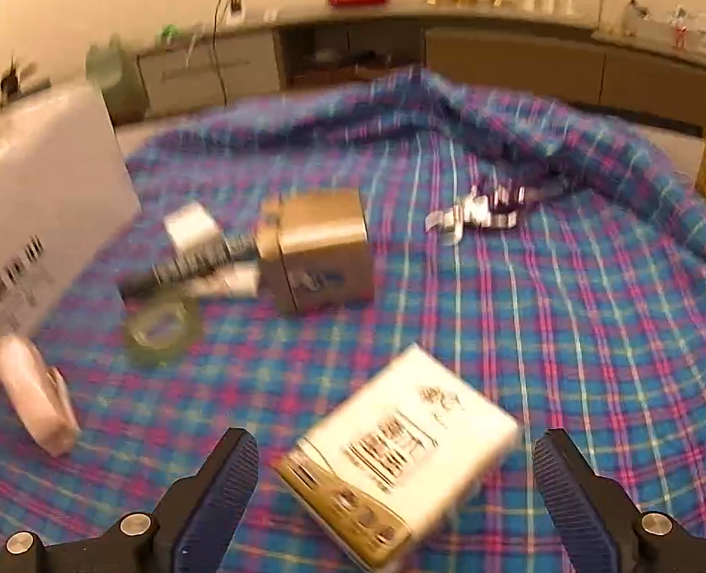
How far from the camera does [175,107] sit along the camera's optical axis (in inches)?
61.50

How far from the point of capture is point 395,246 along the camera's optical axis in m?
0.256

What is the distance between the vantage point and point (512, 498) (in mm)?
141

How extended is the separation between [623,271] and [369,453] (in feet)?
0.627

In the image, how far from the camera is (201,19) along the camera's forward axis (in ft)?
5.122

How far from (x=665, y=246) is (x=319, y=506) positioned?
9.49 inches

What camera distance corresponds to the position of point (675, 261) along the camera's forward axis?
0.207m

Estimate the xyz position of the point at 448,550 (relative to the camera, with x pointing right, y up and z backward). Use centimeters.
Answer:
(3.2, -9.1, -13.1)

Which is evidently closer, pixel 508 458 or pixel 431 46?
pixel 508 458

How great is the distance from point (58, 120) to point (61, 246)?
0.270 ft

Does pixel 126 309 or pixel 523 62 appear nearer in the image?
pixel 126 309

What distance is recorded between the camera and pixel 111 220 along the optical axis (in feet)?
0.942

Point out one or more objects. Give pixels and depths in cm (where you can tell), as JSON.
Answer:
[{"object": "clear tape ring", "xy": [163, 329]}, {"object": "flat white-and-gold box", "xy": [403, 462], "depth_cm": 11.4}, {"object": "tan cube box", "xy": [317, 254], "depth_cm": 19.2}]

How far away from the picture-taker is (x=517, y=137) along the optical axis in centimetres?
29.0

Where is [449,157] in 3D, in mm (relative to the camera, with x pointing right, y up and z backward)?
(74, 102, -329)

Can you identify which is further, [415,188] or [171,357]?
[415,188]

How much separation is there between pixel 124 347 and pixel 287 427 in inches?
4.34

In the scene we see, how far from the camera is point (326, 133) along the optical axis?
357 mm
